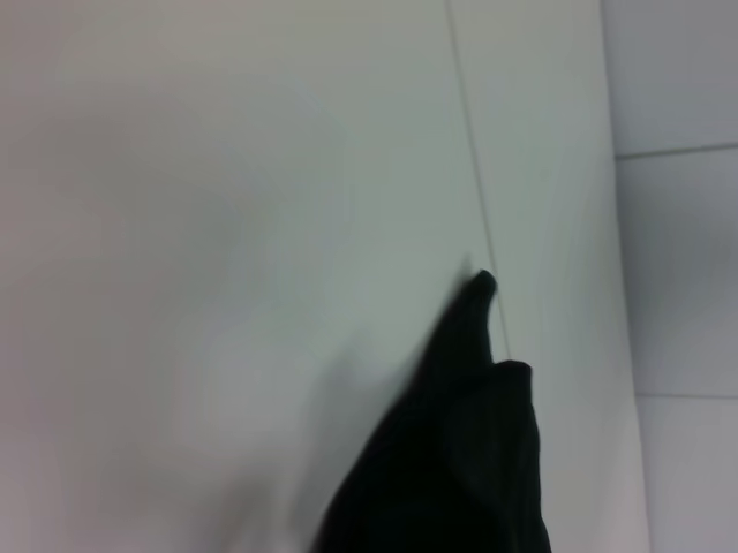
Less than 0.2 m between the lens and the surface at (514, 323)? Return a boolean.

false

Less than 2 m between the lens and the surface at (685, 350)? Return a boolean.

true

Less than 2 m between the lens and the surface at (641, 493)? Return a boolean.

true

Less than 0.4 m between the lens and the surface at (181, 229)? Return a boolean.

true

